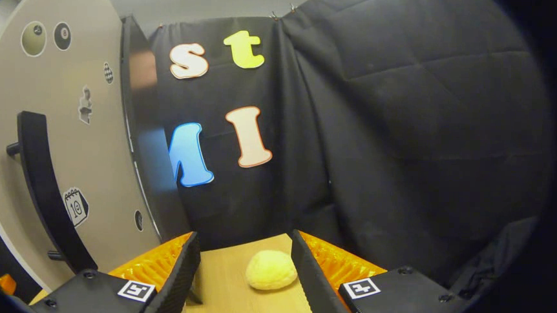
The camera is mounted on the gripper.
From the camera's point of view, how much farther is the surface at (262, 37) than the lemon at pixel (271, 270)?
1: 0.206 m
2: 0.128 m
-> 1
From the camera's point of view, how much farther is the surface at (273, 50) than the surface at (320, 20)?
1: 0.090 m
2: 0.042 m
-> 1
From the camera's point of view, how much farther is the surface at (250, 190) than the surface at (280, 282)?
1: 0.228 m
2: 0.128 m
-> 1
